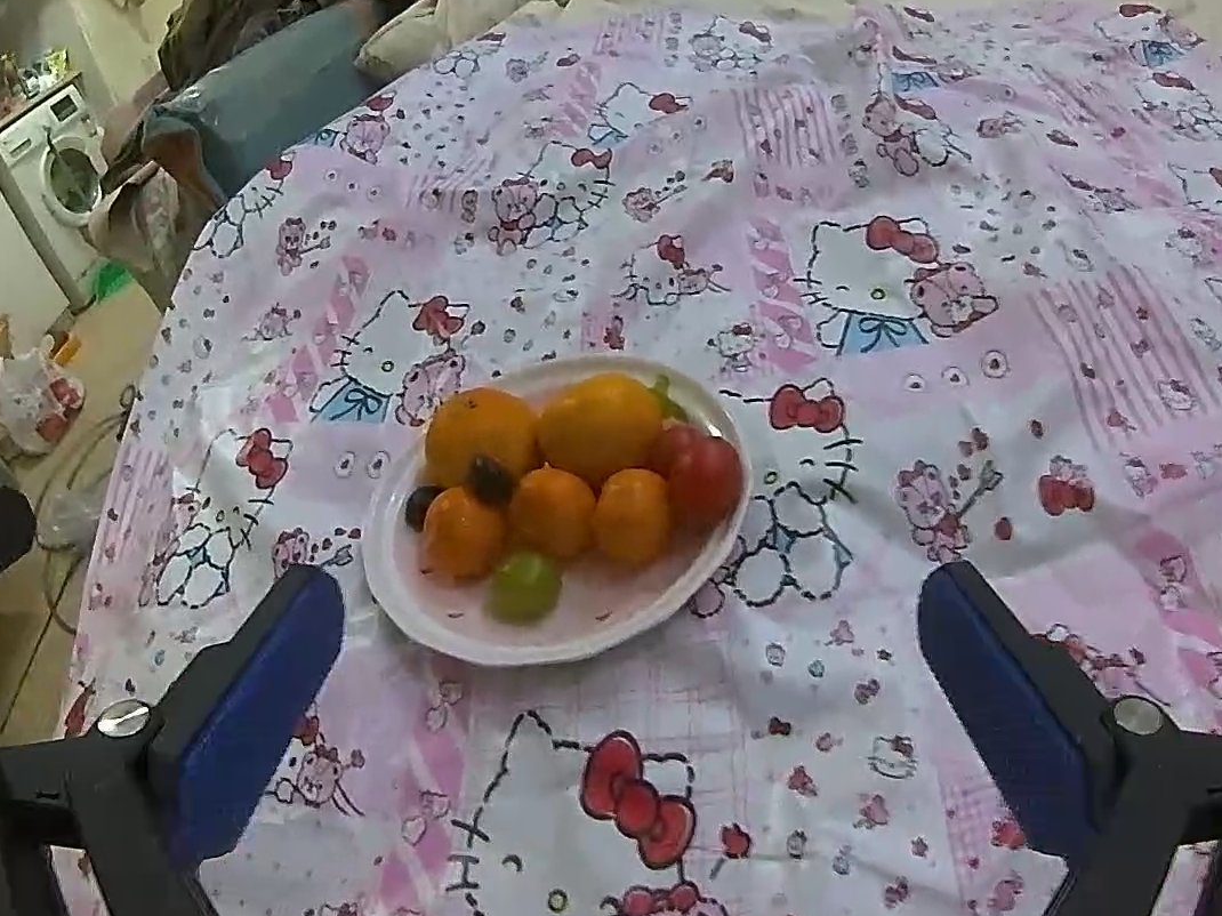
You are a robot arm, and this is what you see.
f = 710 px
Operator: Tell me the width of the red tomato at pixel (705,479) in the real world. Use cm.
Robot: roughly 3.8 centimeters
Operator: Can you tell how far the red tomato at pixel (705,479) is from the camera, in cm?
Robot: roughly 30.4 centimeters
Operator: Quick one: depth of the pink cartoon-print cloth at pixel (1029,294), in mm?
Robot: roughly 340 millimeters
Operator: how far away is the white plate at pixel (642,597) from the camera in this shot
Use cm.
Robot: roughly 29.9 centimeters
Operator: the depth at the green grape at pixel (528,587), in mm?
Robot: roughly 302 millimeters
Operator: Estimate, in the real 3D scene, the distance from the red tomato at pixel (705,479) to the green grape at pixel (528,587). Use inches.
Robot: roughly 3.6 inches
